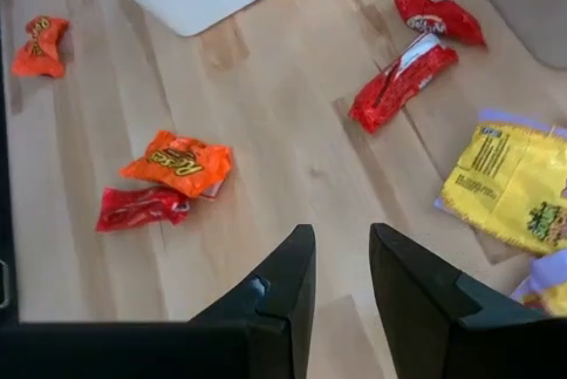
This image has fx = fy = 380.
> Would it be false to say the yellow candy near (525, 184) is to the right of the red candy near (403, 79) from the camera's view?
no
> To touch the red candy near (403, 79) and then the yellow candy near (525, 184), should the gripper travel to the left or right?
right
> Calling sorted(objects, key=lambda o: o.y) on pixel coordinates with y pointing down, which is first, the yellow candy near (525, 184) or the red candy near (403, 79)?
the red candy
